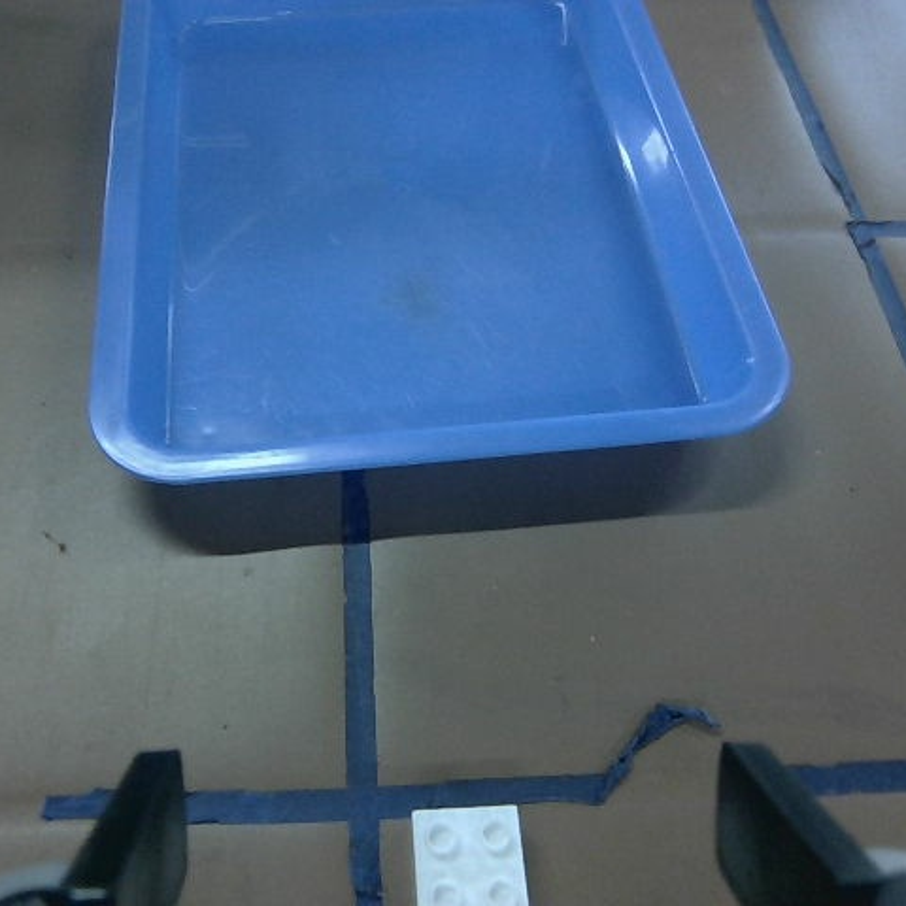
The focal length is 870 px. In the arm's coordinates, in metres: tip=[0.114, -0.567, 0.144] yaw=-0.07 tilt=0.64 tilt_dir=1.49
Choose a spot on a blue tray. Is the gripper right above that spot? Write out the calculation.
Blue tray: at (412, 231)
Spot straight below the gripper: (427, 852)
Gap right in the image ≈ 0.005 m
Gap up in the image ≈ 0.267 m
Image right, in the arm's axes = (cos(yaw), sin(yaw)) = (cos(-0.07), sin(-0.07)) = (0.998, -0.070)
Image up, in the arm's axes = (-sin(yaw), cos(yaw)) = (0.070, 0.998)
Move = gap right · image right + gap up · image up = 0.005 · (0.998, -0.070) + 0.267 · (0.070, 0.998) = (0.024, 0.266) m
Target = tip + move = (0.114, -0.567) + (0.024, 0.266) = (0.138, -0.301) m
Distance to move = √(0.024² + 0.266²) = 0.267 m
Lined up (within 0.02 m)? 0.267 ≥ 0.02, so no
